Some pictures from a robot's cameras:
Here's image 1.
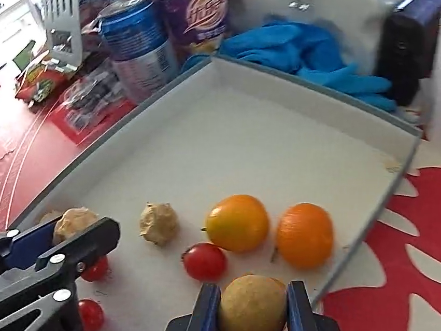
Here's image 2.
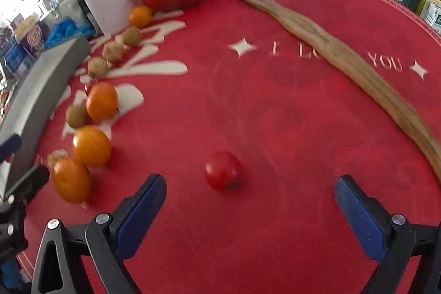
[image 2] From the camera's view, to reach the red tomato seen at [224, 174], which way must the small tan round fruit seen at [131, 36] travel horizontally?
right
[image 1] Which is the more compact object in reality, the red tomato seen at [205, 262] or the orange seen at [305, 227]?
red tomato
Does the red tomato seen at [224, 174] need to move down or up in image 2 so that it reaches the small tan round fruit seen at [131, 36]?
up
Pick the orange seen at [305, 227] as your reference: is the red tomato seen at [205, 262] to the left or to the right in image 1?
left
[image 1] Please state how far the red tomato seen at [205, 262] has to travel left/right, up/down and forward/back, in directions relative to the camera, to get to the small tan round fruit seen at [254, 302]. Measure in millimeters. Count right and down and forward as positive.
[27, 2, -72]
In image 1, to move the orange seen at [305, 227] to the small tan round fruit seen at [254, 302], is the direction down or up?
down
